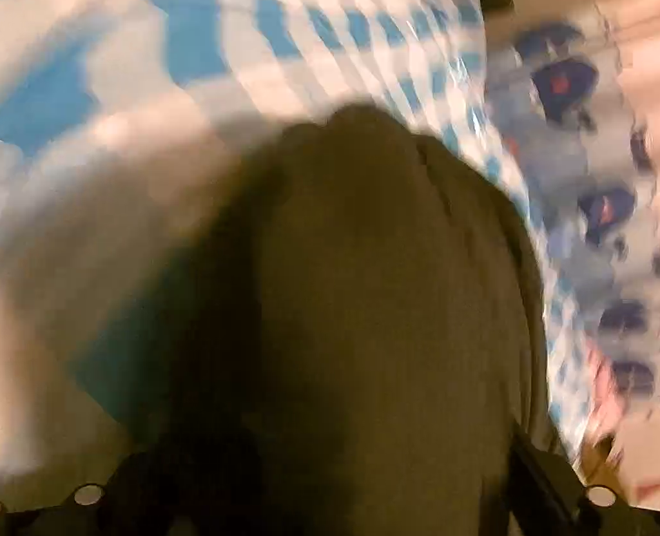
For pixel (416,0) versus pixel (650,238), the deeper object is pixel (650,238).
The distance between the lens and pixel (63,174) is 3.3 inches.
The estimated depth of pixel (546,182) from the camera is 42.8 inches.
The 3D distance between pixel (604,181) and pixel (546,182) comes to 7.6 inches.
